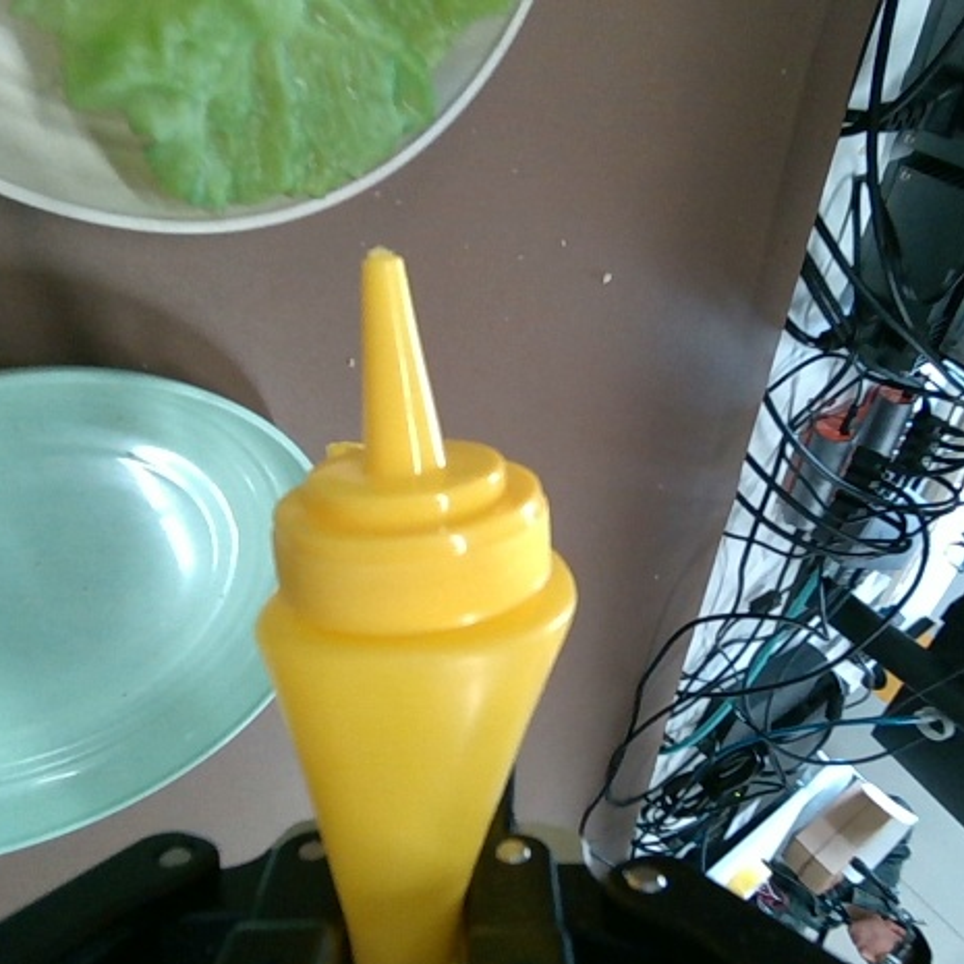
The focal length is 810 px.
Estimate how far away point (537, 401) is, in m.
0.378
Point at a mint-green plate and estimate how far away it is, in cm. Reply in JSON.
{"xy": [59, 529], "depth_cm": 25.4}
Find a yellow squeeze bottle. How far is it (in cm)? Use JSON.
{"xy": [413, 627], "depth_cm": 9.6}
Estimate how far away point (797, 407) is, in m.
0.566
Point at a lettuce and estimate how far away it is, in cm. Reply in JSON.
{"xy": [256, 102], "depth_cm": 19.5}
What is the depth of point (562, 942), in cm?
9.2
